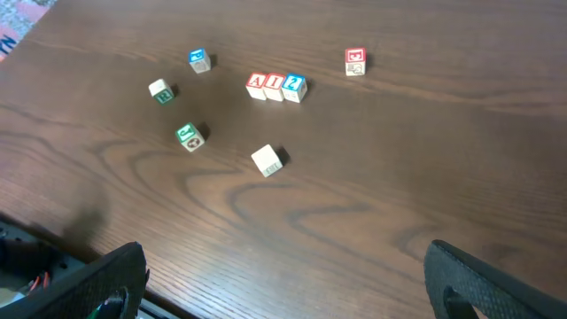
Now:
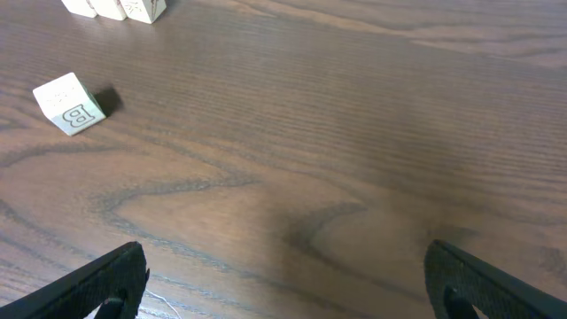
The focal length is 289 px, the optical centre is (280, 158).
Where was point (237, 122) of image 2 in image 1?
[359, 171]
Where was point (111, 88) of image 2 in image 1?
[282, 148]
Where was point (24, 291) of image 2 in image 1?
[259, 257]
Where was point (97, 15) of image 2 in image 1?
[267, 98]
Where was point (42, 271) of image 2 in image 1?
[265, 249]
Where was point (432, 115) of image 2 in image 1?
[494, 167]
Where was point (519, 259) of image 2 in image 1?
[550, 269]
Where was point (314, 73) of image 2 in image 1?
[407, 136]
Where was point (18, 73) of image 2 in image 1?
[232, 139]
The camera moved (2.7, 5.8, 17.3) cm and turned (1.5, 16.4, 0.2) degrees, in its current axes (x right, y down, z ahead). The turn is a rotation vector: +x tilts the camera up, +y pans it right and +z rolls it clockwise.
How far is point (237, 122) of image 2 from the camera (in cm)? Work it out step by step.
Same point in image 1: (359, 171)
Lens distortion: small
With the camera's turn undone = (359, 171) rotated by (-1.5, -16.4, -0.2) degrees = (274, 178)
Parallax in y = 178 - 122 = 56 px
Pixels from centre = 178 - 158 = 20 px
Depth = (focal length * move down - pixels from centre * move ahead) / parallax = (289 * 5.8 - 20 * 17.3) / 56 = (1676.2 - 346) / 56 = 1330.2 / 56 = 23.8 cm
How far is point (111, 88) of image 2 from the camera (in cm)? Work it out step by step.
Same point in image 1: (282, 148)
Lens distortion: small
With the camera's turn undone = (282, 148) rotated by (-1.5, -16.4, -0.2) degrees = (197, 156)
Parallax in x = 197 - 111 = 86 px
Pixels from centre = 197 - 280 = -83 px
Depth = (focal length * move right - pixels from centre * move ahead) / parallax = (289 * 2.7 - (-83) * 17.3) / 86 = (780.3 - (-1435.9)) / 86 = 2216.2 / 86 = 25.8 cm
